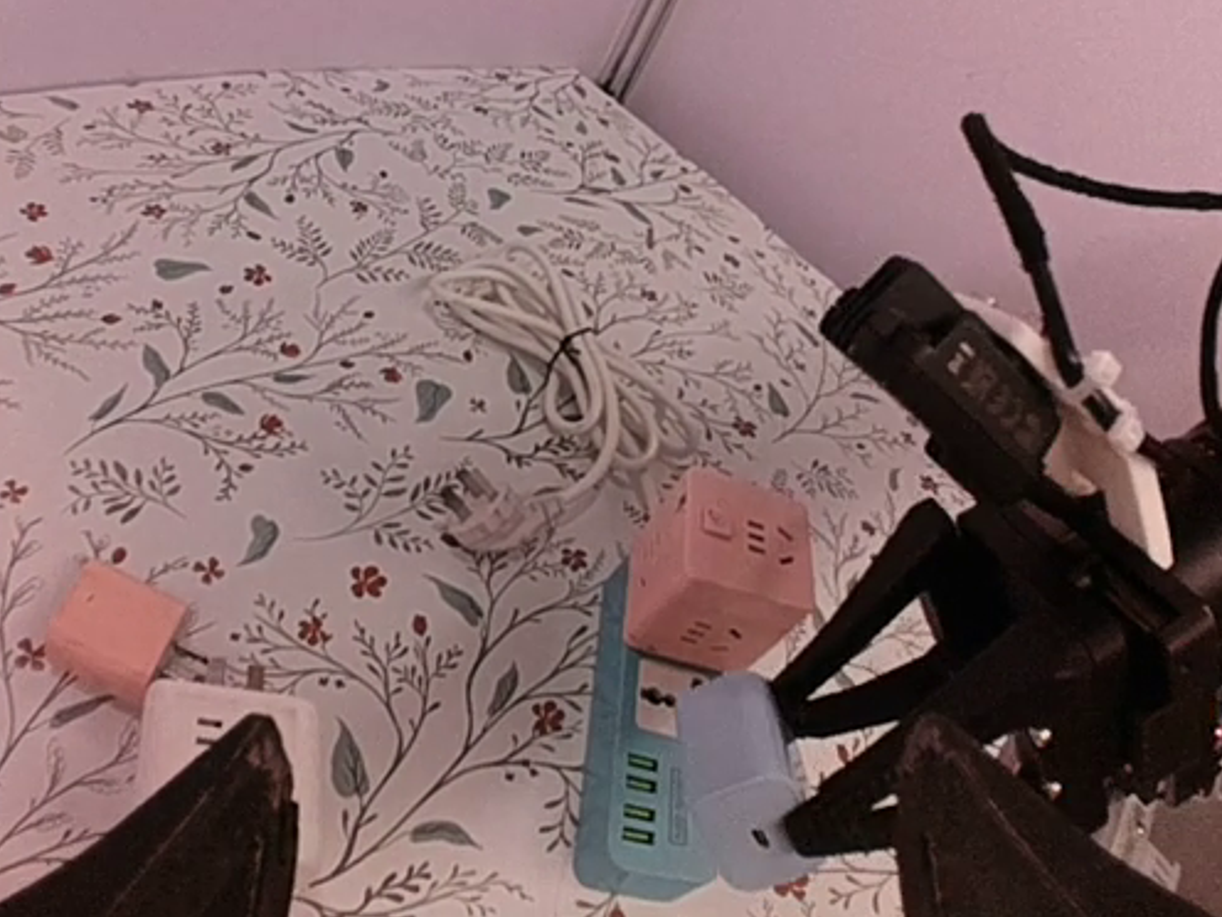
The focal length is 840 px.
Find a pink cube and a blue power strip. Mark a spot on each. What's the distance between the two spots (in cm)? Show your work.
Pink cube: at (723, 558), depth ≈ 31.4 cm
Blue power strip: at (634, 824), depth ≈ 27.6 cm
Difference in the image plane ≈ 10.1 cm
Depth difference = 31.4 - 27.6 = 3.8 cm
Distance = √(difference in the image plane² + depth difference²) = √(10.1² + 3.8²) = 10.8 cm
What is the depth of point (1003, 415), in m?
0.154
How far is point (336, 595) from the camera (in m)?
0.330
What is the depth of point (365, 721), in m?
0.295
